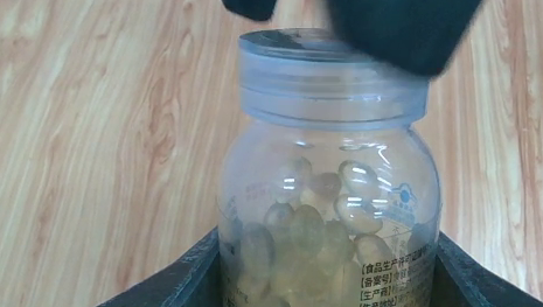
Between the spot at (289, 113) and the spot at (46, 197), the greater distance from the camera belongs to the spot at (46, 197).
Between the spot at (28, 112) and the spot at (430, 217), the more distant from the lens is the spot at (28, 112).
Comparing the spot at (267, 85) with the spot at (133, 74), the nearer to the camera is the spot at (267, 85).
The spot at (292, 56) is at a depth of 8.9 centimeters.
